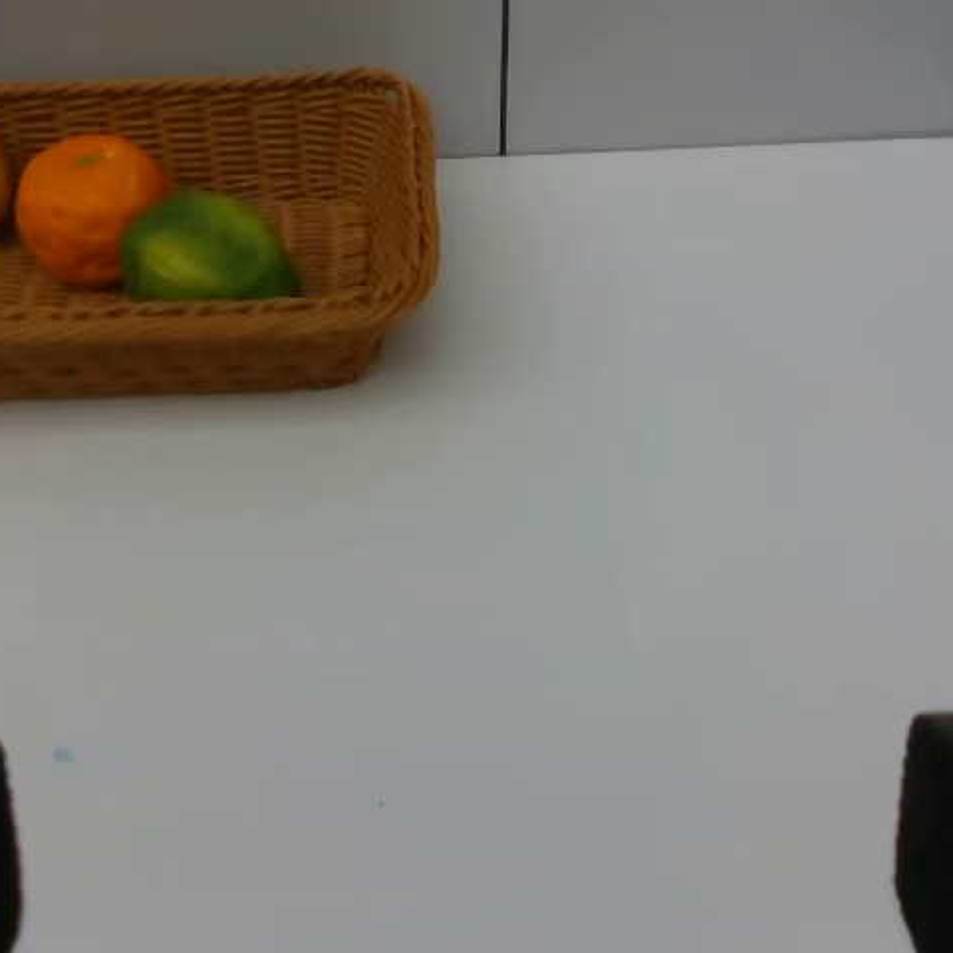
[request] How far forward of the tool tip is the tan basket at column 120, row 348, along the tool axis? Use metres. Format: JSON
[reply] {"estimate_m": 0.385}
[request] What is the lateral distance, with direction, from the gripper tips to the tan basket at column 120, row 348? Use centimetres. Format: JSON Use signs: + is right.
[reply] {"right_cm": -12.5}
